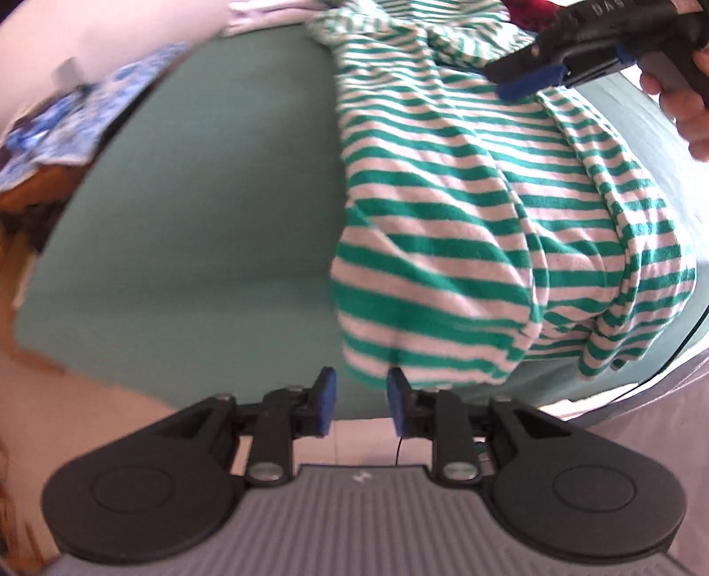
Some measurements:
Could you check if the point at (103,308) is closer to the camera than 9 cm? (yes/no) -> No
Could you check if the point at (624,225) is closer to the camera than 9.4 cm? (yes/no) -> No
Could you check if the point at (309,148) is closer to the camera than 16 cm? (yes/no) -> No
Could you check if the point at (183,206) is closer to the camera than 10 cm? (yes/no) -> No
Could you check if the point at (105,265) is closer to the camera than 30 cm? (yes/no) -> Yes
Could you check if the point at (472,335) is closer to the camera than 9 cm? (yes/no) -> No
